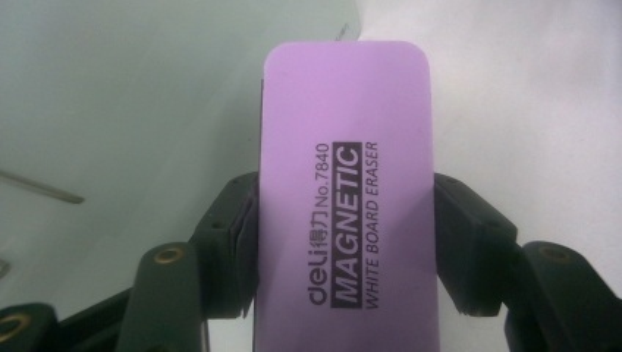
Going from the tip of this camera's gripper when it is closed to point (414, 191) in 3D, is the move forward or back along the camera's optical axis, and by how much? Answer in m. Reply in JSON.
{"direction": "back", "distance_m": 0.034}

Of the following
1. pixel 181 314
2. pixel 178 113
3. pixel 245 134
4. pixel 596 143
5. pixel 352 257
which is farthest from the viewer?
pixel 596 143

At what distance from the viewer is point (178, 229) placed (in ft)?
0.42

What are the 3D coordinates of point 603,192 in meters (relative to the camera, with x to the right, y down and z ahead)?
(0.149, 0.008, 0.161)

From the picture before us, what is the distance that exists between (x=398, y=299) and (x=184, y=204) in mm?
89

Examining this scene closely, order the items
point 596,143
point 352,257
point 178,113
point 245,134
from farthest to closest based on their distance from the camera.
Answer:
point 596,143, point 245,134, point 178,113, point 352,257

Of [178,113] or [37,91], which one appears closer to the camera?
[37,91]

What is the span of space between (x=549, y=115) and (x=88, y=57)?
21.2 centimetres

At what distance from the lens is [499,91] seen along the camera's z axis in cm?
18.0

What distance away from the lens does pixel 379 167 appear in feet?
0.26

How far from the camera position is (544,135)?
17.1 cm

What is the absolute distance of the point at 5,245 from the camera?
0.08m

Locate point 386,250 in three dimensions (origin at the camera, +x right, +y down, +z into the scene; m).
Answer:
(0.018, 0.018, 0.078)

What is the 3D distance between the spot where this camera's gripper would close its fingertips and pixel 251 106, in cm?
5.8

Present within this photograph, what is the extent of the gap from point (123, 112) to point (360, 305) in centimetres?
8.8

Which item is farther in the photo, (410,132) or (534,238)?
(534,238)

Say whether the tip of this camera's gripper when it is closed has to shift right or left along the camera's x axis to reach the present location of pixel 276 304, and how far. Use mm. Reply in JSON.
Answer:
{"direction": "left", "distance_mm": 18}

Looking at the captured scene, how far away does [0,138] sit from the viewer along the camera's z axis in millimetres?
75

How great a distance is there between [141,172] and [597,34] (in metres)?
0.26

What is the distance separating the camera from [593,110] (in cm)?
17.6

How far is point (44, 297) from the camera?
0.310 feet

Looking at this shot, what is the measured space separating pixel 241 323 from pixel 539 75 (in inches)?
8.25

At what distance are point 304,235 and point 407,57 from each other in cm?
5.3

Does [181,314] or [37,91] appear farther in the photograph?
[37,91]

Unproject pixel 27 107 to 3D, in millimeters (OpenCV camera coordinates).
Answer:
(-70, -17, 77)

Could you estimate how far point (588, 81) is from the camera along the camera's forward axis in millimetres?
182

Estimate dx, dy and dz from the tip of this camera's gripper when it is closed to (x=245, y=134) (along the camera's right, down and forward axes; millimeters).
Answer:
(-39, -26, 29)
